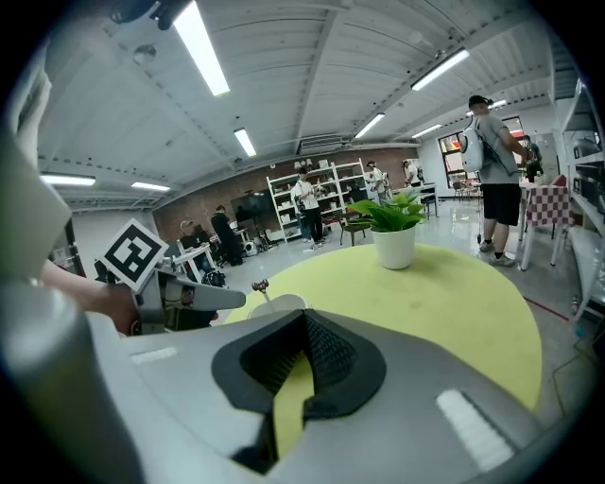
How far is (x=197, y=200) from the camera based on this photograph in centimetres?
399.3

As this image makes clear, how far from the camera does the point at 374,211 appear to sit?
318mm

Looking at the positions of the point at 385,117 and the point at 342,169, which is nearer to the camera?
the point at 385,117

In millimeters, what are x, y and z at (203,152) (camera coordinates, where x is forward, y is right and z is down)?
(2588, -2331, -2028)

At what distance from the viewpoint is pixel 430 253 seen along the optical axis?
30.4 centimetres

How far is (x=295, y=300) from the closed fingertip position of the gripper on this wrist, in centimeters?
10.8

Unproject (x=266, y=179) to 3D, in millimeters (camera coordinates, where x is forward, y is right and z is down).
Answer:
(4062, -1170, -1861)

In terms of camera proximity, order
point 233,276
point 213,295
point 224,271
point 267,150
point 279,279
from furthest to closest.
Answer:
point 267,150 > point 224,271 > point 233,276 > point 279,279 > point 213,295

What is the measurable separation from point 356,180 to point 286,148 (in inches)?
90.49

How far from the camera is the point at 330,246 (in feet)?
9.115

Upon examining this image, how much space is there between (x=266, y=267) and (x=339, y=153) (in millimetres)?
3956

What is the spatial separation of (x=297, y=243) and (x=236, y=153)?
2.901m

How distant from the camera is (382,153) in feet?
13.036

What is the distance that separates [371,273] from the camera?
32.2 centimetres

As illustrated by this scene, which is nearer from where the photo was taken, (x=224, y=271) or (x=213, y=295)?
(x=213, y=295)

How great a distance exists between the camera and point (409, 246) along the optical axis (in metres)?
0.281

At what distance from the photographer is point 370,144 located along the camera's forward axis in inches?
147.70

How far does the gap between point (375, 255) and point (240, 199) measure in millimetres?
4399

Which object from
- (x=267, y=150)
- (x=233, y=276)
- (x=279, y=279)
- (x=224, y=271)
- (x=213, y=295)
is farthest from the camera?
(x=267, y=150)

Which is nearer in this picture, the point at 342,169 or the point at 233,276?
the point at 233,276

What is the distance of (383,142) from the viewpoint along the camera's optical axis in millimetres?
3824

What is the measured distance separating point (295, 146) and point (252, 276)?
3625 millimetres

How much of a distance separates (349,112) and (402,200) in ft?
11.767

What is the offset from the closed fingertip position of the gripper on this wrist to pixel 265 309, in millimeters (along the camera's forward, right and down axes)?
(93, -53, 52)

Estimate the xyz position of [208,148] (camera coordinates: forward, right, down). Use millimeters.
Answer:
(2333, -1995, -1899)

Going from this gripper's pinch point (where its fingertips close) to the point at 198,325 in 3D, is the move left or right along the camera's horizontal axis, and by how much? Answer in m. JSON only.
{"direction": "left", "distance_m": 0.142}

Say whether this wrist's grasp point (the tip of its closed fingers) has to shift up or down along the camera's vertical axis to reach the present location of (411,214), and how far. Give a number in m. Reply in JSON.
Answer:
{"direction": "up", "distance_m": 0.113}
